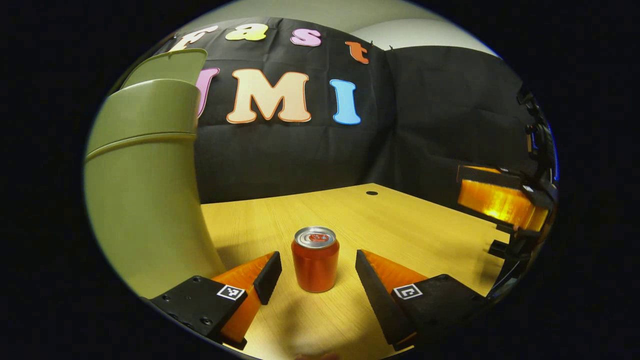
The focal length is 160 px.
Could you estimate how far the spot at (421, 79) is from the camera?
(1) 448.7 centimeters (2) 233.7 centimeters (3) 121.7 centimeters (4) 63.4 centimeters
4
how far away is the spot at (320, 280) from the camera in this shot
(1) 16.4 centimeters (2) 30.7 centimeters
1
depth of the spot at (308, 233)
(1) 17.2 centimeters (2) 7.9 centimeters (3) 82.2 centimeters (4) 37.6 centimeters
1
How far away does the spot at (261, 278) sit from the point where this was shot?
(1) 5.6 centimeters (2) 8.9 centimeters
2
